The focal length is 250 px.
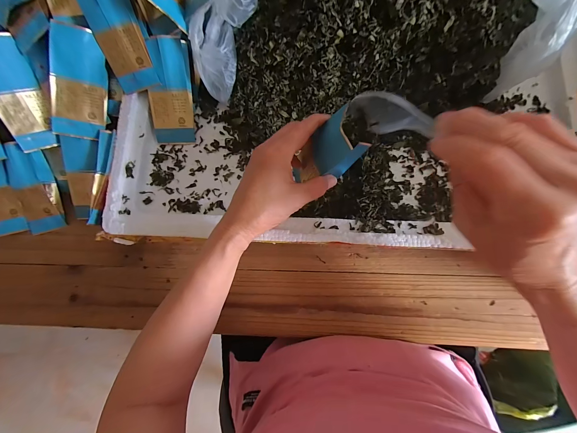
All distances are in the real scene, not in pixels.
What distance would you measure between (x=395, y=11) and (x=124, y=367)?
0.433 metres

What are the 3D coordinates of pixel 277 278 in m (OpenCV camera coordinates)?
(-0.015, 0.082, 0.330)

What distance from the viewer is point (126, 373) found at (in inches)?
9.41

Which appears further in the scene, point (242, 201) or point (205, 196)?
point (205, 196)

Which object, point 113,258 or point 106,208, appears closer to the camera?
point 106,208

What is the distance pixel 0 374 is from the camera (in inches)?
39.09

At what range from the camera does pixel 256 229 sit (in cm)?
23.8

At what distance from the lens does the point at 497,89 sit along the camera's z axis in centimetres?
29.8

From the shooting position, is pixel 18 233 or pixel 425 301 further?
pixel 18 233

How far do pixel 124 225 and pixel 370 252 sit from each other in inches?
12.69

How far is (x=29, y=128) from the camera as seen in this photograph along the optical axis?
0.325 metres

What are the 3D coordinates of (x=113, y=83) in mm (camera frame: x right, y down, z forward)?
(-241, -182, 342)

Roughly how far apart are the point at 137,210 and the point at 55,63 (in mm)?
195

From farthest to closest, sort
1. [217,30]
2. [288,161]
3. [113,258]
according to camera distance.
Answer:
[113,258], [217,30], [288,161]

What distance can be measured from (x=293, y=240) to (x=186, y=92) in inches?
9.66

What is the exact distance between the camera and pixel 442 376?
275mm

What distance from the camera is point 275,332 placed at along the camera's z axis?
0.327m

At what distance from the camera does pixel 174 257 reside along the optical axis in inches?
13.72

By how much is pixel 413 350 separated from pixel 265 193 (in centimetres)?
25.6

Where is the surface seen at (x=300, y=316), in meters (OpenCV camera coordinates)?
(0.015, 0.133, 0.330)

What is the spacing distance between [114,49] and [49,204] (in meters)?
0.233

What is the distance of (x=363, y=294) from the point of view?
330 millimetres

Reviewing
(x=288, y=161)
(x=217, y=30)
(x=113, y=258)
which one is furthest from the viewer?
(x=113, y=258)
